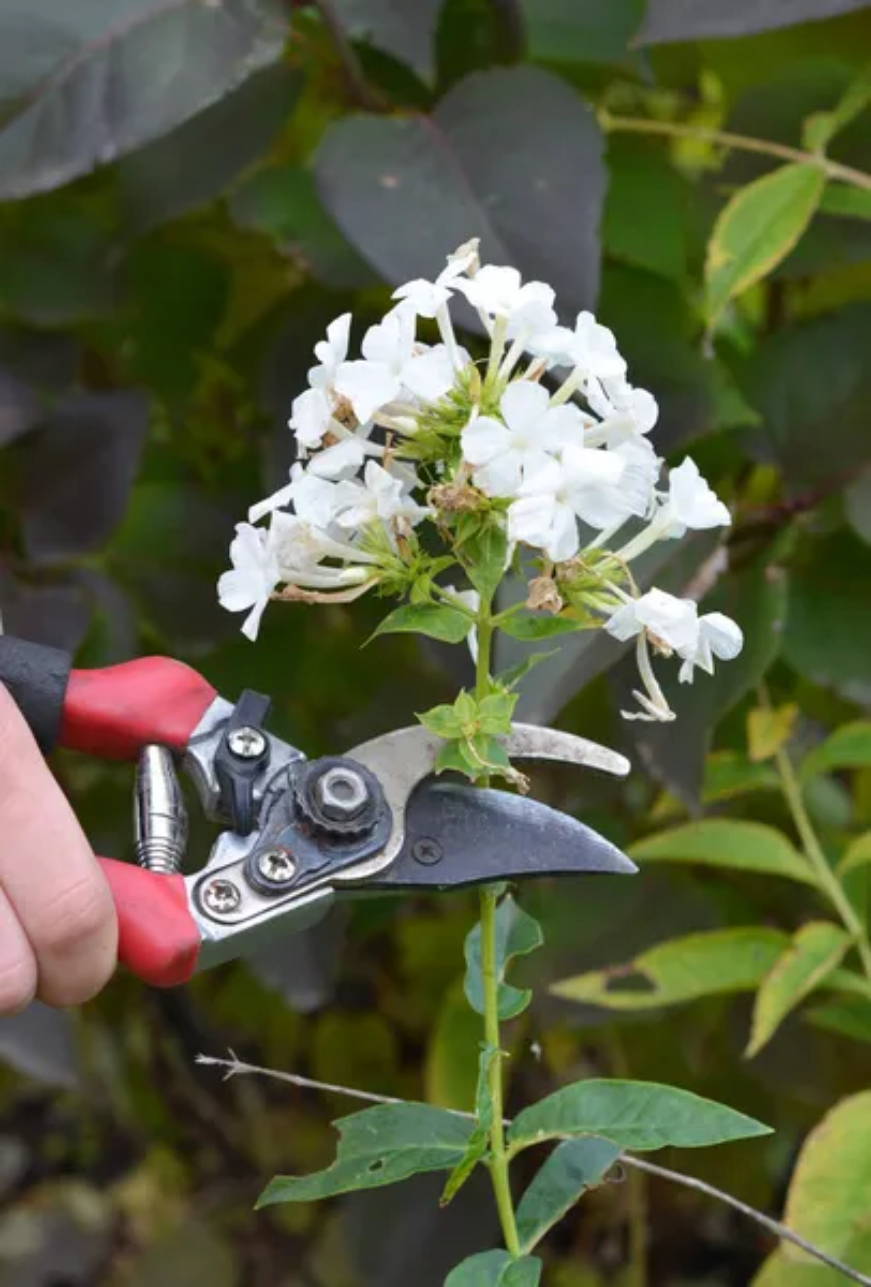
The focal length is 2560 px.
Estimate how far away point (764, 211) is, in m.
0.714
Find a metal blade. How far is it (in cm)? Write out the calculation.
Pixel: (492, 841)
Edge pixels: (406, 841), (633, 863)
Apparent size = sqrt((633 - 406)**2 + (863 - 841)**2) = 228 px
Physical size ~ 5.1 cm
Depth = focal length * physical size / apparent size = 2560 * 5.1 / 228 = 57.3 cm
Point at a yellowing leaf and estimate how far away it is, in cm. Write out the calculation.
Pixel: (681, 970)
Edge pixels: (554, 994), (786, 947)
Apparent size = sqrt((786 - 554)**2 + (994 - 947)**2) = 237 px
Physical size ~ 6.5 cm
Depth = focal length * physical size / apparent size = 2560 * 6.5 / 237 = 70.2 cm
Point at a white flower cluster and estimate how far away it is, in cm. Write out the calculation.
Pixel: (481, 457)
Edge pixels: (292, 427), (726, 509)
Apparent size = sqrt((726 - 292)**2 + (509 - 427)**2) = 442 px
Physical size ~ 9.1 cm
Depth = focal length * physical size / apparent size = 2560 * 9.1 / 442 = 52.7 cm
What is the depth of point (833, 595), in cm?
76.4
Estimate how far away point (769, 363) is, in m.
0.768
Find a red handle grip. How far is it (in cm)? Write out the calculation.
Pixel: (134, 706)
Edge pixels: (61, 721), (215, 691)
Apparent size = sqrt((215 - 61)**2 + (721 - 691)**2) = 157 px
Physical size ~ 3.7 cm
Depth = focal length * physical size / apparent size = 2560 * 3.7 / 157 = 60.3 cm
